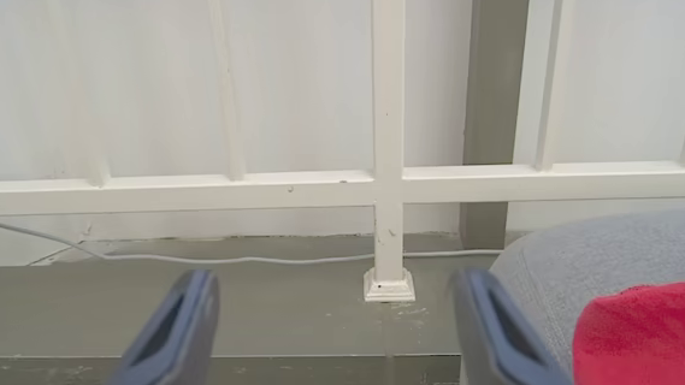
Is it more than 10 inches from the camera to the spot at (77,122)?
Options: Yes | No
Yes

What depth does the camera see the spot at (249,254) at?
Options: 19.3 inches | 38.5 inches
38.5 inches

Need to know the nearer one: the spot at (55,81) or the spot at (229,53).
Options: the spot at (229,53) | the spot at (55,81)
the spot at (229,53)

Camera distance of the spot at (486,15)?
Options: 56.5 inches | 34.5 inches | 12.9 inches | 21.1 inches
34.5 inches

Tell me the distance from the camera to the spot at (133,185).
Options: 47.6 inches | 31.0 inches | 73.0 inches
31.0 inches

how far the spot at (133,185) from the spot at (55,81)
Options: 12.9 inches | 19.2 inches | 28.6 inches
12.9 inches

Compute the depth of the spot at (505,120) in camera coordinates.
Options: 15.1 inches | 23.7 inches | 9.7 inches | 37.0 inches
37.0 inches

